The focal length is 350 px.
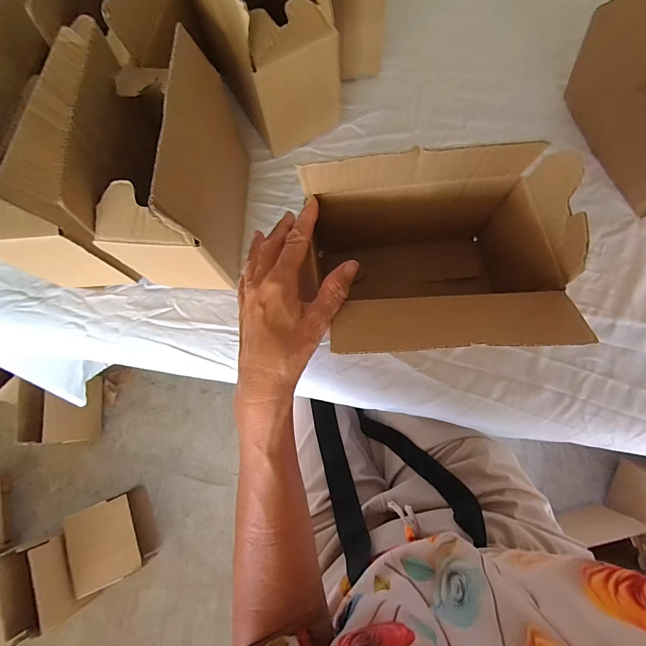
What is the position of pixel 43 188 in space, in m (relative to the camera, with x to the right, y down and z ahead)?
(-0.230, -0.111, 0.291)

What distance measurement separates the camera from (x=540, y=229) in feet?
0.88

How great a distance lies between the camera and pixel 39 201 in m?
0.29

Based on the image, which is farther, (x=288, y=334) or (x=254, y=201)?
(x=254, y=201)

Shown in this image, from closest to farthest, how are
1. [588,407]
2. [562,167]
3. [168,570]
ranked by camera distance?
[562,167], [588,407], [168,570]

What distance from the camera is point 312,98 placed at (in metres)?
0.39

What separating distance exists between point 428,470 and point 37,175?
1.620 ft

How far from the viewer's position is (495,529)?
35.1cm

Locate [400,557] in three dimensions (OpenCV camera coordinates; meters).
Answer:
(0.065, 0.197, 0.296)

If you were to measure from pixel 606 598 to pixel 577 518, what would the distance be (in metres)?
0.90

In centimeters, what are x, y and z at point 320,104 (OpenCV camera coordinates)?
(-0.3, -24.9, 40.1)

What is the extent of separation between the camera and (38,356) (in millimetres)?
732

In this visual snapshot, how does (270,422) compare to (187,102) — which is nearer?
(270,422)

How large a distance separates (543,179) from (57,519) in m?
1.28

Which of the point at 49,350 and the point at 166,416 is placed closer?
the point at 49,350

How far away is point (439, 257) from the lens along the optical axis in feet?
1.22

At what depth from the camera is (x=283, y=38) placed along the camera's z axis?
1.107 feet

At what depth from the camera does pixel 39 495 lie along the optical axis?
3.133ft

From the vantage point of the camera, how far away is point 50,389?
0.77 metres

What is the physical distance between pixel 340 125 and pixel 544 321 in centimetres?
35.9

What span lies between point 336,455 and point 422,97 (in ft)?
1.56

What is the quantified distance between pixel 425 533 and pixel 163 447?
0.85 m

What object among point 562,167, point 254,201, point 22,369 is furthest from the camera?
point 22,369
